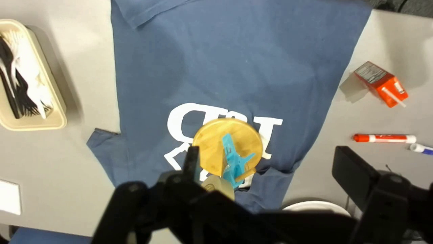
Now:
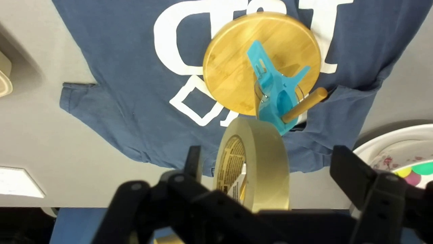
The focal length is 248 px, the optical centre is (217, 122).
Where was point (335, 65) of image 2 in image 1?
[270, 154]
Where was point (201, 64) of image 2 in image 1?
[193, 137]
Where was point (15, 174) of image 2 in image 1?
[9, 188]
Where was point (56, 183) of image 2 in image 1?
[40, 203]
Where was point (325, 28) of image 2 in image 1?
[266, 134]
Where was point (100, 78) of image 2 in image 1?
[123, 131]
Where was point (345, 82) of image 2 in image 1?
[275, 166]
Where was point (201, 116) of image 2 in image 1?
hidden
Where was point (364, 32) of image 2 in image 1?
[286, 140]
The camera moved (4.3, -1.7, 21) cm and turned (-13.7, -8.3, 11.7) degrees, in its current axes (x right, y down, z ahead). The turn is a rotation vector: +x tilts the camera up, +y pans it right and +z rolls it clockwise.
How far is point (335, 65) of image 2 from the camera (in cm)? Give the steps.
In image 1: (270, 154)
Lens distortion: small
Corrected for the turn = (270, 154) rotated by (13.7, 8.3, -11.7) degrees = (309, 79)
Parallax in x = 309 − 335 = -26 px
Pixels from centre = 309 − 217 = 92 px
Depth = (focal length × move right − pixels from centre × move ahead) ÷ parallax = (248 × 4.3 − 92 × 21) ÷ (-26) = (1066.4 − 1932) ÷ (-26) = -865.6 ÷ (-26) = 33.3 cm
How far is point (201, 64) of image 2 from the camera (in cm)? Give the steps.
In image 1: (193, 137)
Lens distortion: small
Corrected for the turn = (193, 137) rotated by (13.7, 8.3, -11.7) degrees = (226, 78)
Parallax in x = 226 − 201 = 25 px
Pixels from centre = 226 − 217 = 9 px
Depth = (focal length × move right − pixels from centre × move ahead) ÷ parallax = (248 × 4.3 − 9 × 21) ÷ 25 = (1066.4 − 189) ÷ 25 = 877.4 ÷ 25 = 35.1 cm
